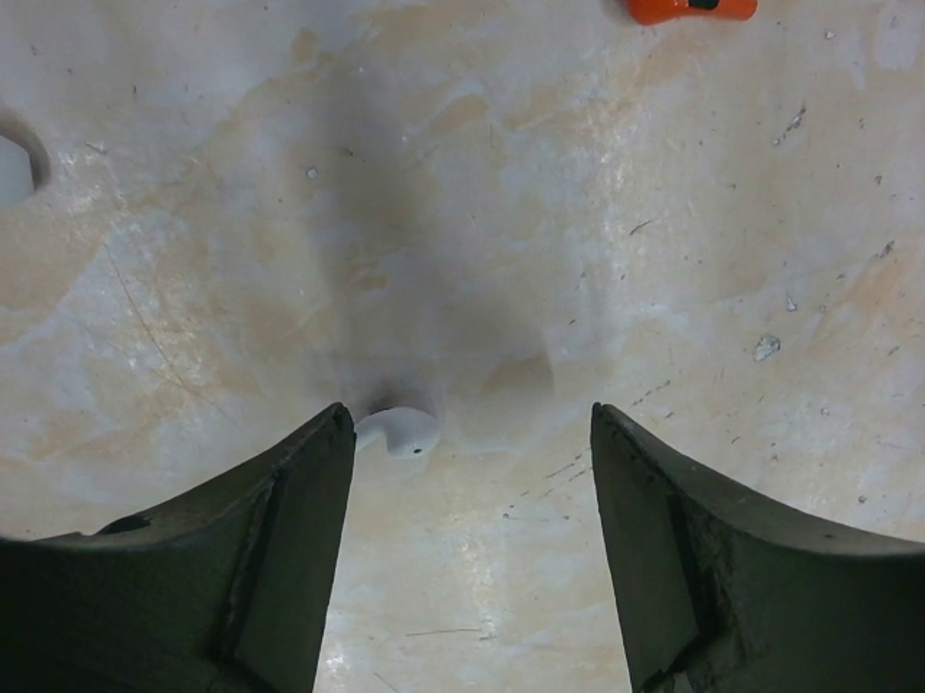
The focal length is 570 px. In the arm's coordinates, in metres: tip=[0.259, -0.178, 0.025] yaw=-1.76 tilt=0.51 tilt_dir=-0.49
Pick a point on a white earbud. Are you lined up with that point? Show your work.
White earbud: pixel (409, 429)
Spot straight below the gripper: (466, 397)
Error right in the picture ≈ -0.016 m
Error up in the picture ≈ -0.007 m
Picture right, in the arm's axes = (cos(yaw), sin(yaw)) = (cos(-1.76), sin(-1.76)) = (-0.188, -0.982)
Picture up, in the arm's axes = (-sin(yaw), cos(yaw)) = (0.982, -0.188)
Move = error right × picture right + error up × picture up = -0.016 × (-0.188, -0.982) + (-0.007) × (0.982, -0.188) = (-0.004, 0.017) m
New position = tip + move = (0.259, -0.178) + (-0.004, 0.017) = (0.255, -0.161) m
Length of the move = √((-0.004)² + 0.017²) = 0.017 m
Lined up (within 0.02 m)? 0.017 < 0.02, so yes
